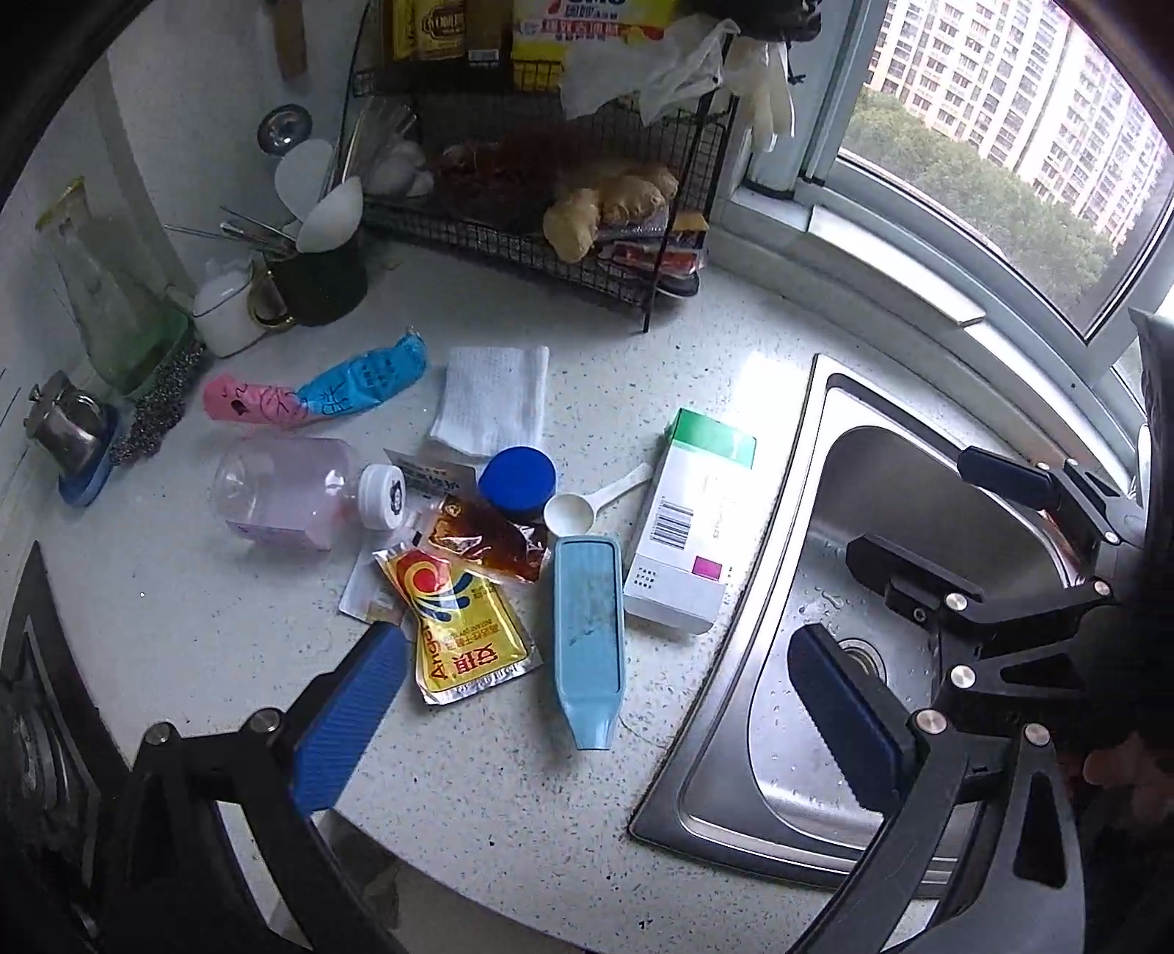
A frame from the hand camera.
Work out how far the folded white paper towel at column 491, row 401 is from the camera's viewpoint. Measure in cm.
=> 30.2 cm
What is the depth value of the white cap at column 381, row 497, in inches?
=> 8.9 in
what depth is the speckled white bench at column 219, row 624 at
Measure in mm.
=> 216 mm
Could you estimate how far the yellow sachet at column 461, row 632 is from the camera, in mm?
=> 232 mm
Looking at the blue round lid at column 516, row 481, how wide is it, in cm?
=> 4.5 cm
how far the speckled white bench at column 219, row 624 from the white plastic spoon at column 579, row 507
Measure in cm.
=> 26.5 cm
